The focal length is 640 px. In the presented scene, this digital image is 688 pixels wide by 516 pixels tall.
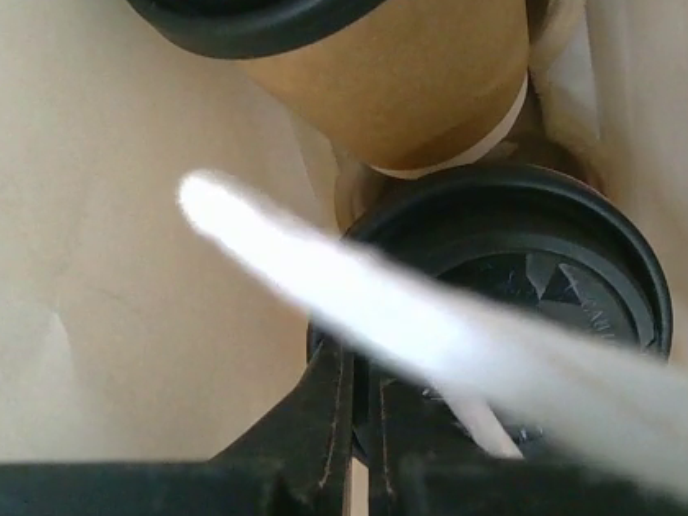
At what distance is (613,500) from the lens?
0.107ft

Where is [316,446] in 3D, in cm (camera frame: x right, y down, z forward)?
(-0.4, 2.5, 8.4)

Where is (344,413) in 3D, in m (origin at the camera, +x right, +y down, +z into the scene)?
(0.000, 0.024, 0.098)

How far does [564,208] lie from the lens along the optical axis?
143mm

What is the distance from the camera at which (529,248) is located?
13.9cm

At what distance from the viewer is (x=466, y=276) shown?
14.4 centimetres

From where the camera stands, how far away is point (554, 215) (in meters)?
0.142

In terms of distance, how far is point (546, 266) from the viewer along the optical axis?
5.60 inches

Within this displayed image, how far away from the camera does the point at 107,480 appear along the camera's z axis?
3.4 centimetres

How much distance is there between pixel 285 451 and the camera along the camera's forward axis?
0.082 m

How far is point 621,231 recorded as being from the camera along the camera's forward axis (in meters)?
0.146
